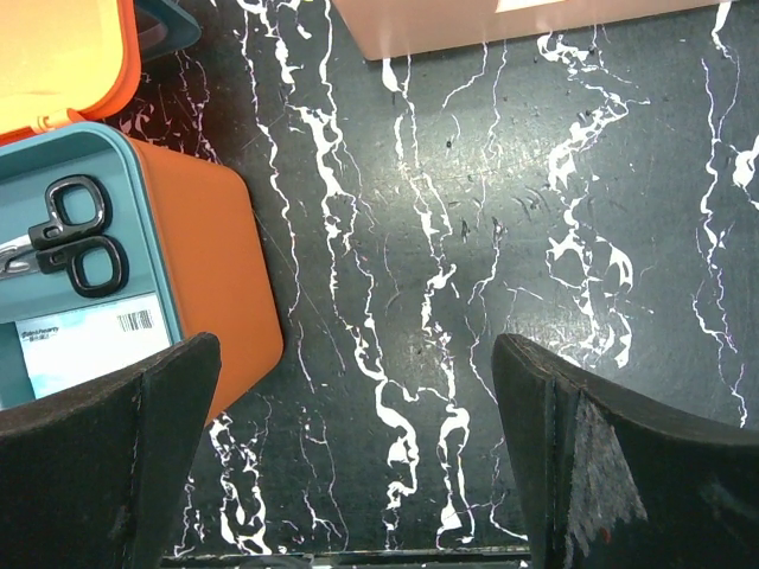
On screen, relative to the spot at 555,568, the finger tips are higher.
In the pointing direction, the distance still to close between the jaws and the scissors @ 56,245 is 8.8 centimeters.
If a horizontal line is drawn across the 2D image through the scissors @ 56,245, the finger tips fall below it.
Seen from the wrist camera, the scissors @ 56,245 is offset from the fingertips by 15.6 centimeters left.
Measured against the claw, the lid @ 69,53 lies left.
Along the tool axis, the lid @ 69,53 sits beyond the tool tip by 16.9 centimeters.
